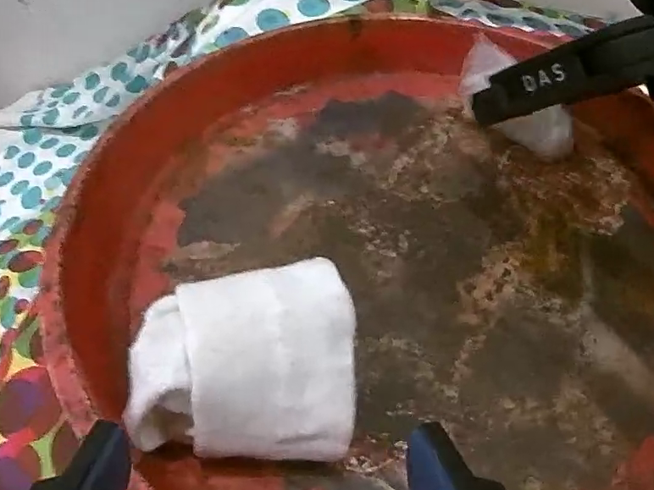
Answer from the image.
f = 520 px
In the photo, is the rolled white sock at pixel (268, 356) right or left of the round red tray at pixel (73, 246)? Right.
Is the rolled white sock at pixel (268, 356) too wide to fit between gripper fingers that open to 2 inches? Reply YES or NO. YES.
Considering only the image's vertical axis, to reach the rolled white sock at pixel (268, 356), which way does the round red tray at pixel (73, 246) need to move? Down.
